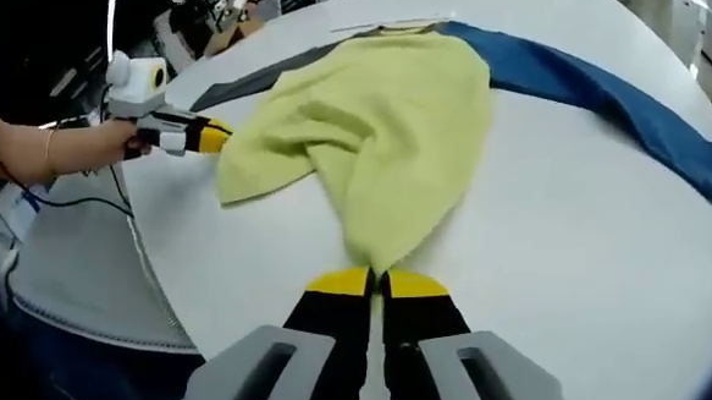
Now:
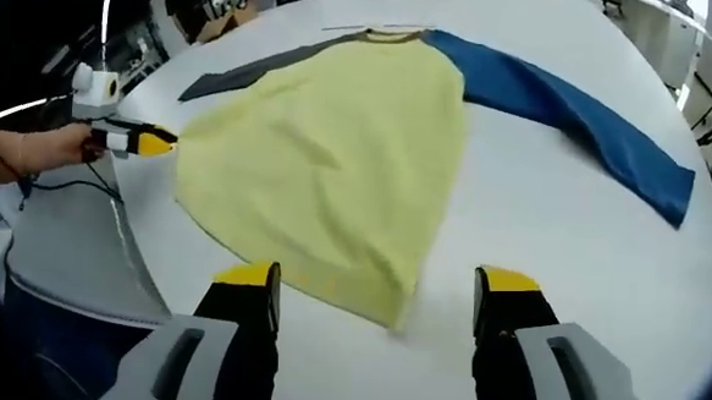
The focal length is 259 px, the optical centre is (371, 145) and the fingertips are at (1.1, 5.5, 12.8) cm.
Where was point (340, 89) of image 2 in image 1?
[361, 85]
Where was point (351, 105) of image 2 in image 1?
[375, 99]
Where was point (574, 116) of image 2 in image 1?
[609, 97]
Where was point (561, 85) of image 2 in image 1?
[587, 66]
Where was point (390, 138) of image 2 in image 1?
[418, 125]
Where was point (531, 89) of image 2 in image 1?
[560, 73]
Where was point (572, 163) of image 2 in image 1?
[605, 142]
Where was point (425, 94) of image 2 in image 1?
[450, 81]
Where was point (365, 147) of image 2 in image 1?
[396, 133]
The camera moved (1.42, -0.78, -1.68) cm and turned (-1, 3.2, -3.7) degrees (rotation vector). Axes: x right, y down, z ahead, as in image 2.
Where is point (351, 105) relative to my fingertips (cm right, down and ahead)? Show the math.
Same point in image 1: (375, 99)
Lens distortion: small
Corrected for the turn = (375, 99) rotated by (1, -3.2, 3.7) degrees = (364, 94)
Parallax in x = 364 − 351 = 13 px
Pixels from centre = 364 − 371 = -7 px
Depth = (focal length × move right − pixels from centre × move ahead) / parallax = (259 × 1.42 − (-7) × (-1.68)) / 13 = (367.78 − 11.76) / 13 = 356.02 / 13 = 27.4 cm
Right of the camera = (x − centre x) × depth / focal length = (351 − 371) × 27.4 / 259 = -2.1 cm
Down from the camera = (y − centre y) × depth / focal length = (105 − 145) × 27.4 / 259 = -4.2 cm
Offset = (right, down, depth) − fingertips = (-2.1, -4.2, 27.4) − (1.1, 5.5, 12.8) = (-3.2, -9.7, 14.6) cm
Between the fingers? no
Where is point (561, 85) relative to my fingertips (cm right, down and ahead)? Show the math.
Same point in image 1: (587, 66)
Lens distortion: too large to triangulate
Depth ≈ 23.1 cm
Right of the camera ≈ 21.6 cm
Down from the camera ≈ -6.9 cm
Offset = (right, down, depth) − fingertips = (21.6, -6.9, 23.1) − (1.1, 5.5, 12.8) = (20.5, -12.4, 10.3) cm
Between the fingers? no
